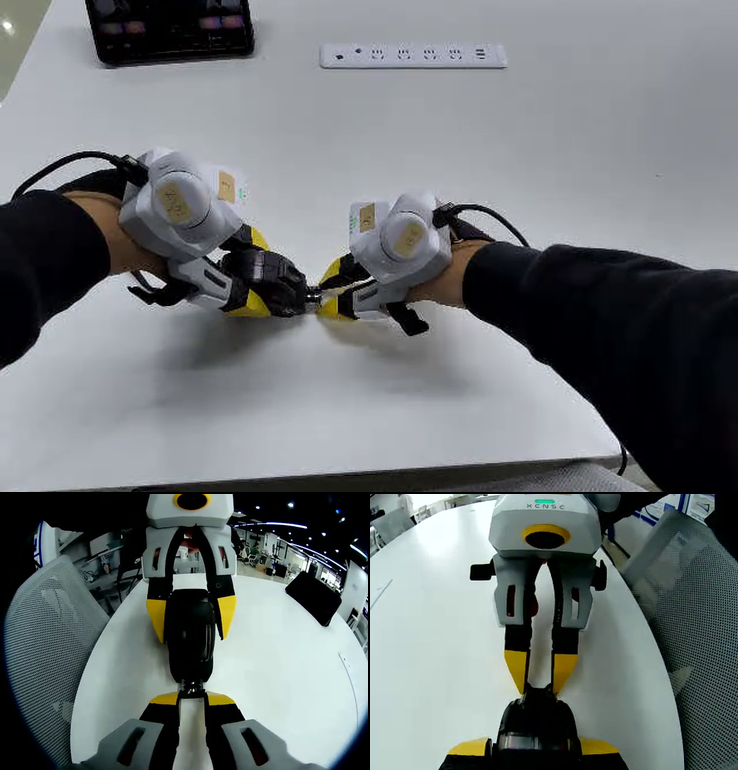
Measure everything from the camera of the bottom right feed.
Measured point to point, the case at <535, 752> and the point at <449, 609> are 25.7 centimetres apart.
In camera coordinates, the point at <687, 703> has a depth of 17.8 centimetres.
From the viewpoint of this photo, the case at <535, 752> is 6.7 centimetres away.
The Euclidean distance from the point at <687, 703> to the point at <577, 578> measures 22.0 centimetres.
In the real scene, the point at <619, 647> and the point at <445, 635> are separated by 23.7 centimetres, point to point.
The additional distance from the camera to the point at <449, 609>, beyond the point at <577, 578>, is 10.3 centimetres.
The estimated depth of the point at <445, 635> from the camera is 21.3 centimetres.
